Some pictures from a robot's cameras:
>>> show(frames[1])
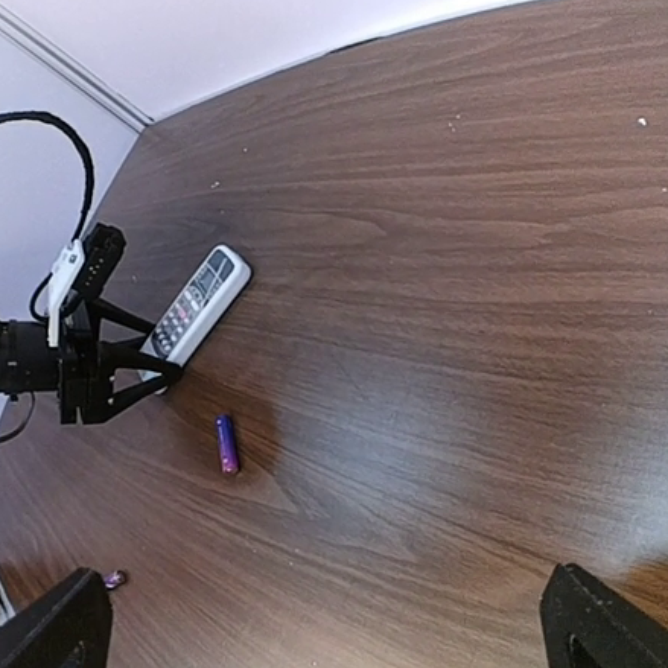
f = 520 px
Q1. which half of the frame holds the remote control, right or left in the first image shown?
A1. left

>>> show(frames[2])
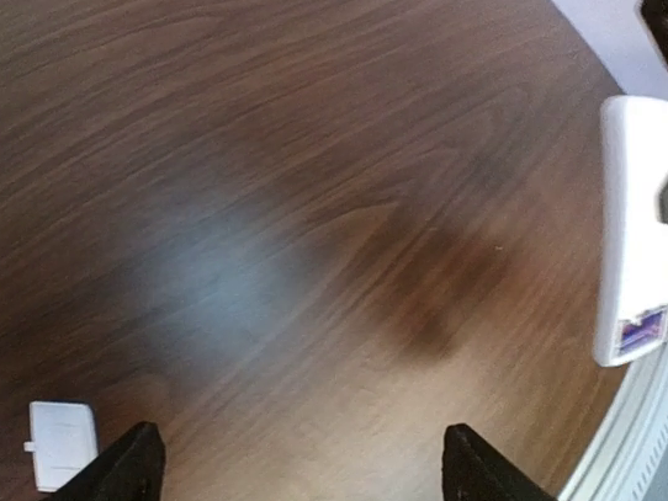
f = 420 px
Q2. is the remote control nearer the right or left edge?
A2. right

